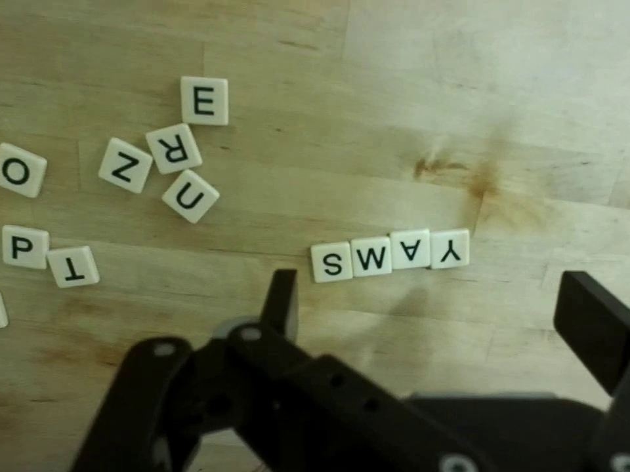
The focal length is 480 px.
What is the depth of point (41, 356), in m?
0.24
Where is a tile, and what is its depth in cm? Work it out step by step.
Pixel: (171, 141)
Opposite edges: (152, 156), (195, 141)
Span in pixels = √((195 − 152)² + (156 − 141)²) = 46 px
Physical span ≈ 1.9 cm
Distance = focal length × physical span / span in pixels = 480 × 1.9 / 46 = 19.8 cm
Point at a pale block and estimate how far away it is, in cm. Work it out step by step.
Pixel: (332, 253)
Opposite edges: (312, 264), (351, 260)
Span in pixels = √((351 − 312)² + (264 − 260)²) = 39 px
Physical span ≈ 1.8 cm
Distance = focal length × physical span / span in pixels = 480 × 1.8 / 39 = 22.2 cm
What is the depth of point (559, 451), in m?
0.08
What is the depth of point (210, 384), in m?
0.11
